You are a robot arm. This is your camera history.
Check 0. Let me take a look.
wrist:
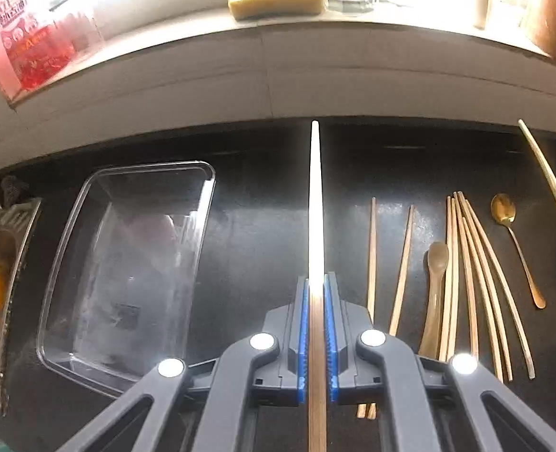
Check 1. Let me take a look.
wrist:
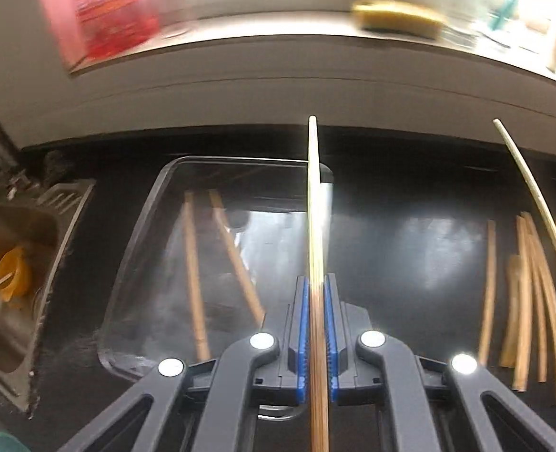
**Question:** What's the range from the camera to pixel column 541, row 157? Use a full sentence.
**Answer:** The camera sees pixel column 541, row 157 at a depth of 31.9 cm.

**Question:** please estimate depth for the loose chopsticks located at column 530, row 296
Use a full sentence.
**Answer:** The z-distance from the camera to the loose chopsticks located at column 530, row 296 is 25.1 cm.

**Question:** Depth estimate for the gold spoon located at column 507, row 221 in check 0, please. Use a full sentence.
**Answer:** The z-distance from the camera to the gold spoon located at column 507, row 221 in check 0 is 28.7 cm.

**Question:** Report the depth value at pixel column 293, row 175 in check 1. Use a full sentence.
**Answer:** Pixel column 293, row 175 in check 1 is at a depth of 34.7 cm.

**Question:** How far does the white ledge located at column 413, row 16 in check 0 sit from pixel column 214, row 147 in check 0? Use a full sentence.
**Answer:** The distance separating pixel column 214, row 147 in check 0 and the white ledge located at column 413, row 16 in check 0 is roughly 31.2 cm.

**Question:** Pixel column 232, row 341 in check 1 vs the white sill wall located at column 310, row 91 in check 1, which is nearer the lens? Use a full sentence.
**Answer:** Of pixel column 232, row 341 in check 1 and the white sill wall located at column 310, row 91 in check 1, the camera is closer to pixel column 232, row 341 in check 1.

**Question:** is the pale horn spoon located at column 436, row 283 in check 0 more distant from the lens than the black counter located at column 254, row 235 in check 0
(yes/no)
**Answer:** No.

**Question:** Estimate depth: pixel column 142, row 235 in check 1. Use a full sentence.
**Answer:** The depth of pixel column 142, row 235 in check 1 is 31.0 cm.

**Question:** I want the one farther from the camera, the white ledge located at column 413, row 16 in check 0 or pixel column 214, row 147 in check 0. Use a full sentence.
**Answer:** In terms of distance to the camera, between the white ledge located at column 413, row 16 in check 0 and pixel column 214, row 147 in check 0 the larger belongs to pixel column 214, row 147 in check 0.

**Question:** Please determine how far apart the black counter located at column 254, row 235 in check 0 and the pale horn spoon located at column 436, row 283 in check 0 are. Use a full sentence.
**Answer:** As the crow flies, the black counter located at column 254, row 235 in check 0 to the pale horn spoon located at column 436, row 283 in check 0 is 20.8 cm.

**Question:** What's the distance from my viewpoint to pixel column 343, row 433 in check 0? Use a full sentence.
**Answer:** The distance between the lens and pixel column 343, row 433 in check 0 is 21.8 cm.

